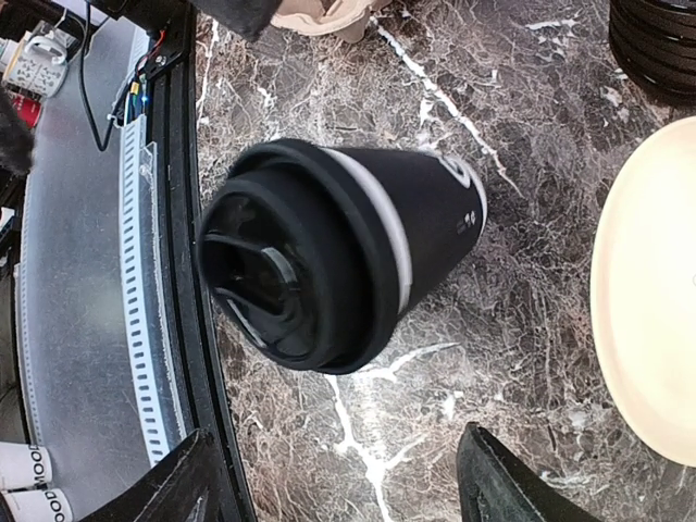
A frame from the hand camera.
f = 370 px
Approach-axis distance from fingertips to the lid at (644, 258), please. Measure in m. Approx. 0.086 meters.
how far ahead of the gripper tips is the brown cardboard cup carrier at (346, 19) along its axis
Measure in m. 0.205 meters more.
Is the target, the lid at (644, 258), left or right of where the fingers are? Right, judging by the image.
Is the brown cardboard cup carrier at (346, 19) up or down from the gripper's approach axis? It's up.
